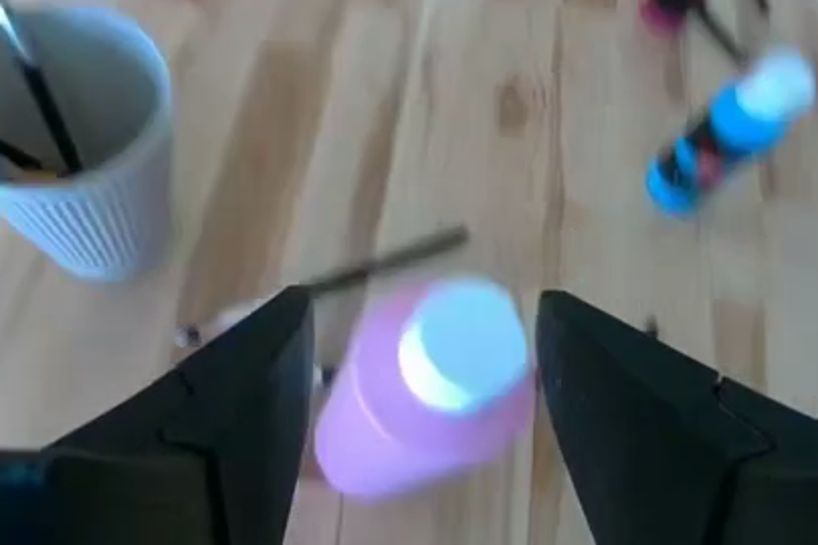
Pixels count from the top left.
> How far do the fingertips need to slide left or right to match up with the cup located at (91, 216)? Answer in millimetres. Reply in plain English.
The left-right offset of the cup located at (91, 216) with respect to the end effector is 109 millimetres left.
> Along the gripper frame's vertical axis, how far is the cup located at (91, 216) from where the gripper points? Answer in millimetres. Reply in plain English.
The up/down offset of the cup located at (91, 216) from the tool axis, in the gripper's own frame, is 25 millimetres down.
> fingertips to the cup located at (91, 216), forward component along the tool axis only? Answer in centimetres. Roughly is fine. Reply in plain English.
The forward offset of the cup located at (91, 216) from the gripper's fingertips along the gripper's pointing direction is 12 centimetres.
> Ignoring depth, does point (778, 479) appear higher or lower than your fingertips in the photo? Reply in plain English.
In the photo, point (778, 479) appears lower than the fingertips.
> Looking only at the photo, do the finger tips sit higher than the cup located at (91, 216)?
No.
